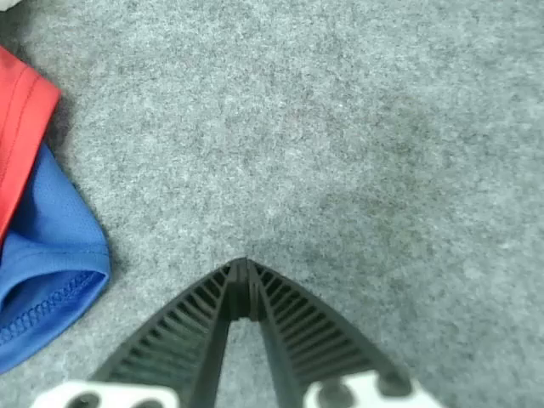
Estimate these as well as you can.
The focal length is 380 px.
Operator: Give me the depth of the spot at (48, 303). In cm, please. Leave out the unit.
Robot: 14.8
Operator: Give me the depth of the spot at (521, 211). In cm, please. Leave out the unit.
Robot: 15.9
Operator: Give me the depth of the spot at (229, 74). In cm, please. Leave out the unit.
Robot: 18.4
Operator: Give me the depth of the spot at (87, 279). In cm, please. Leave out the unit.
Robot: 15.0
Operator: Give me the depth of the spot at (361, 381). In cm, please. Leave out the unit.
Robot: 7.5
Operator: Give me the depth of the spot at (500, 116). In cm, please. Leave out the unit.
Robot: 17.2
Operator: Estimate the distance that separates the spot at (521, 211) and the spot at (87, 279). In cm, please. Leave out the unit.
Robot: 17.7
